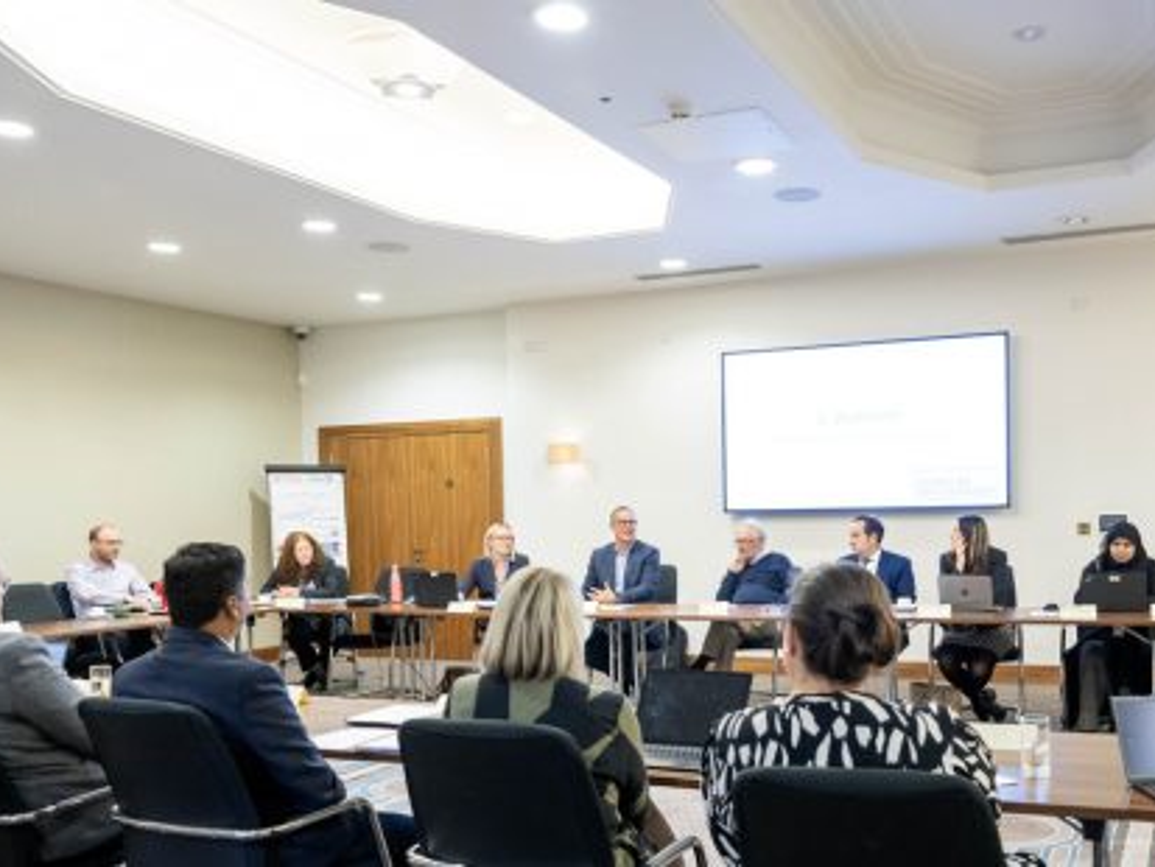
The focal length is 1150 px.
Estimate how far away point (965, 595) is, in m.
6.17
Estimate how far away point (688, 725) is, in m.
2.93
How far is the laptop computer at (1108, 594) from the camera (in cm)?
586.3
